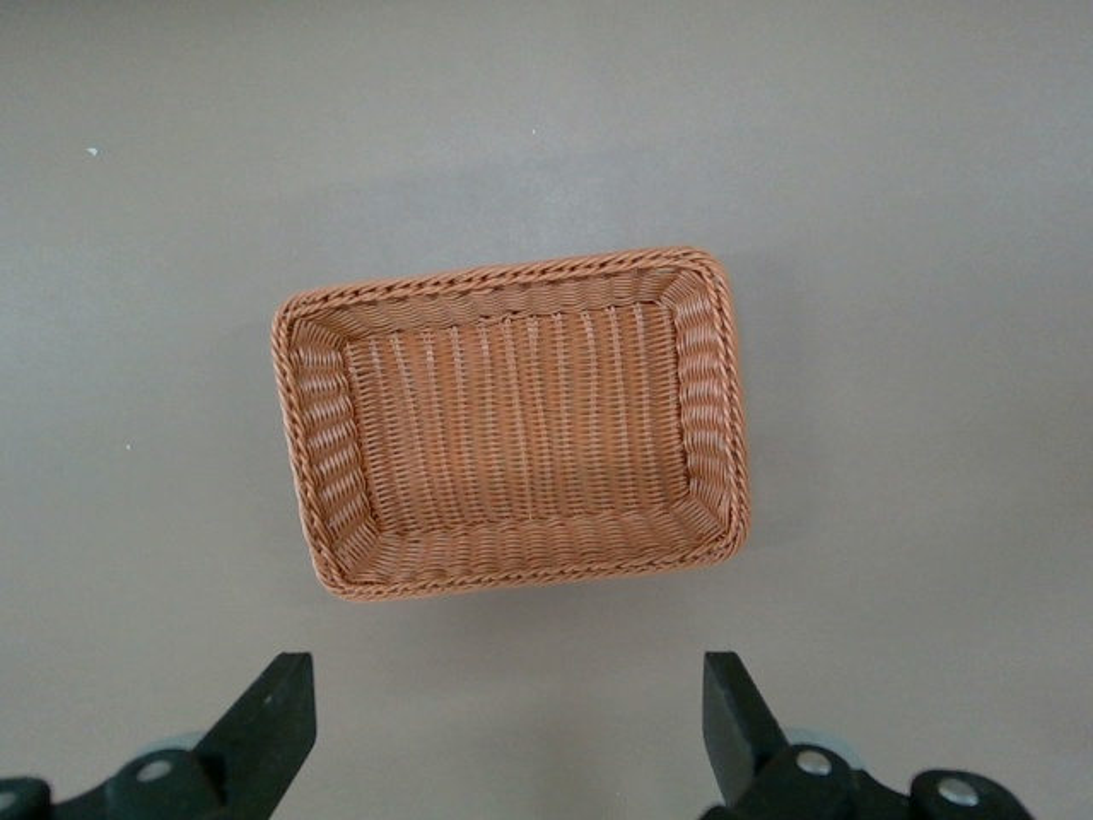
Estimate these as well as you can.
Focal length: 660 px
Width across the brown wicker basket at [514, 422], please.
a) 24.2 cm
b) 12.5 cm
a) 24.2 cm
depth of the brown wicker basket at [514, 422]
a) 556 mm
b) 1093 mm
a) 556 mm
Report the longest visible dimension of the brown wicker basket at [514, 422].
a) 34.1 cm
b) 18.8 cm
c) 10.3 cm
a) 34.1 cm
